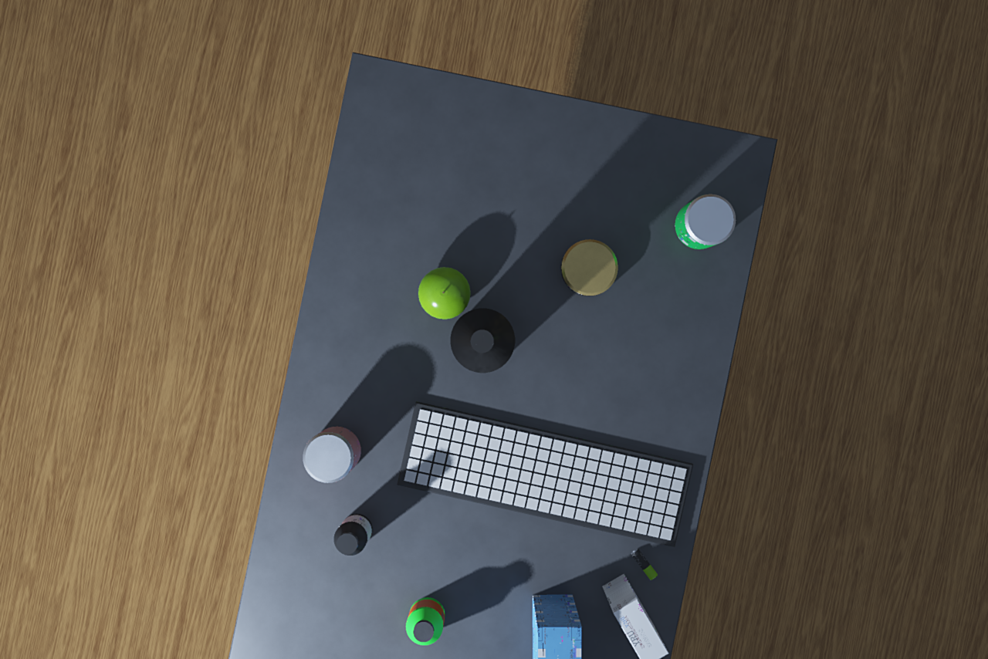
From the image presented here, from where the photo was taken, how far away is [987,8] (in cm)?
284.5

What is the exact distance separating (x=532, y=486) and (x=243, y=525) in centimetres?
107.5

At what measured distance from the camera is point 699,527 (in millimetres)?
2849

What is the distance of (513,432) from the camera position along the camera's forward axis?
198.2cm

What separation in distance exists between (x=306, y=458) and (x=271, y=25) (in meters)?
1.30

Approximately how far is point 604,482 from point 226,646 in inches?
48.74

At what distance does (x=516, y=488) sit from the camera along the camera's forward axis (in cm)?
198.5

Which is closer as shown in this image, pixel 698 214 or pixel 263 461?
pixel 698 214

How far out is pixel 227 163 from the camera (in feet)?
9.34

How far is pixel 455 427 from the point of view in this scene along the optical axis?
1982 mm

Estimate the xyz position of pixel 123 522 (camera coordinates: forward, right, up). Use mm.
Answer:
(2850, -810, -421)

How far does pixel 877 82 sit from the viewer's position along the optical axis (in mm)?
2846

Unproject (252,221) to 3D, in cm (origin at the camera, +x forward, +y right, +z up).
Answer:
(284.7, -52.8, 23.7)

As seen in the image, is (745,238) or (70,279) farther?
(70,279)

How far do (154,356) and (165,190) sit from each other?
36.3 cm

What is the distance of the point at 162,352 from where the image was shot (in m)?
2.85
